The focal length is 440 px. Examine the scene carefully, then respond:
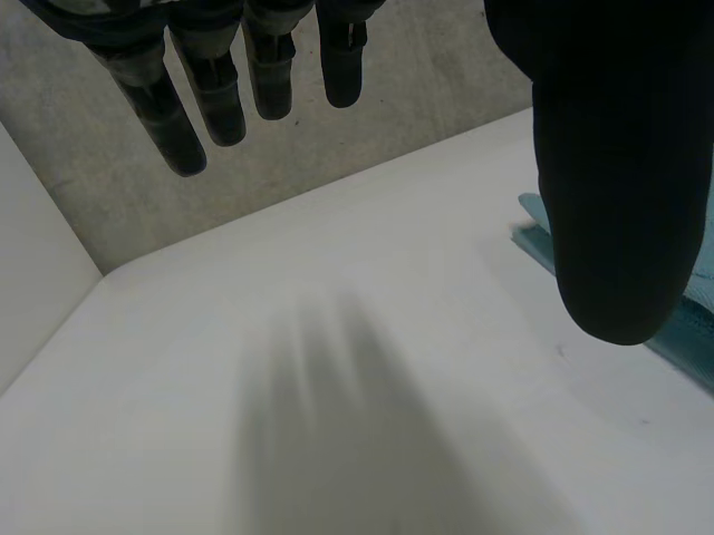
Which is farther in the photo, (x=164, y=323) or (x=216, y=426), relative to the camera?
(x=164, y=323)

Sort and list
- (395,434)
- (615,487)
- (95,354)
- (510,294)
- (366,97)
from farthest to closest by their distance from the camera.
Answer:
(366,97)
(95,354)
(510,294)
(395,434)
(615,487)

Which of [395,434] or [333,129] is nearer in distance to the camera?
[395,434]

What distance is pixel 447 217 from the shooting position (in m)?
0.418

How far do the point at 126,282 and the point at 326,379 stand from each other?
43.2cm

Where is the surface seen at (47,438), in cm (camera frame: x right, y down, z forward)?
(-21.4, 11.6, 29.9)

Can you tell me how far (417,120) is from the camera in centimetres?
67.0

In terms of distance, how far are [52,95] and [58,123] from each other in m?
0.035

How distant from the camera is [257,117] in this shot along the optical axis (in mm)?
622

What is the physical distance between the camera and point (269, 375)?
0.933ft

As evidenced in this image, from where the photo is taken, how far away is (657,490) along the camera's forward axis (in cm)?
14.9

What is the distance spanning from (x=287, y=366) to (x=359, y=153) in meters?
0.458

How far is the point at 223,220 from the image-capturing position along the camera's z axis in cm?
67.0

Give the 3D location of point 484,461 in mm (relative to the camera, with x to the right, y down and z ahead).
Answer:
(52, 78, 178)

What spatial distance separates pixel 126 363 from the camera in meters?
0.365

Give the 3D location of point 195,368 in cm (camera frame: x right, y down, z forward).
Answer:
(-12.0, 7.2, 32.3)

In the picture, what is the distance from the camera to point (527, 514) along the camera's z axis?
15.5cm

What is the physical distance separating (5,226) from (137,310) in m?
0.187

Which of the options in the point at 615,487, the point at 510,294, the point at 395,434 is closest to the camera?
the point at 615,487

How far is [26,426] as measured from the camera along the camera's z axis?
12.82 inches

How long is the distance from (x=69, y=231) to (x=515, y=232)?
59.4 centimetres

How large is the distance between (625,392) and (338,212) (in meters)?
0.403
